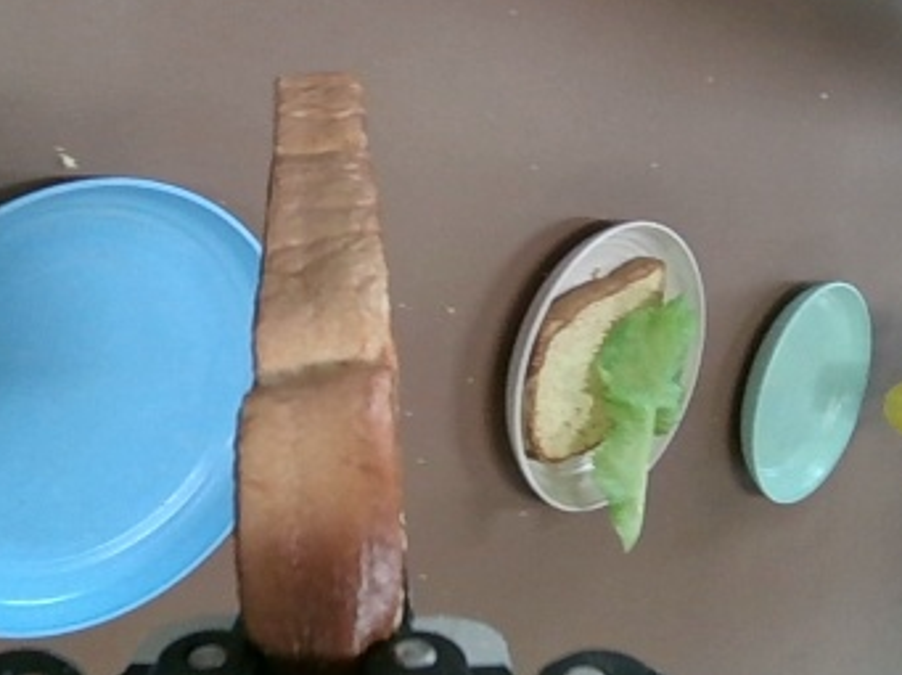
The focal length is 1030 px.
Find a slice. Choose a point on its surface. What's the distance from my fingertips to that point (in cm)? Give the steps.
Where the fingertips would meet: pixel (337, 574), depth ≈ 16.4 cm
Slice: pixel (326, 390), depth ≈ 12.7 cm
Forward = object depth - fingertip depth = 12.7 - 16.4 = -3.7 cm
Right of the fingertips ≈ 0.1 cm
Down from the fingertips ≈ -3.7 cm
Straight-line distance = √(forward² + right² + down²) = √((-3.7)² + 0.1² + (-3.7)²) = 5.2 cm
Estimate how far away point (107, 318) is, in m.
0.44
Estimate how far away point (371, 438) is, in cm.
12.3
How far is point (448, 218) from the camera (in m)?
0.58
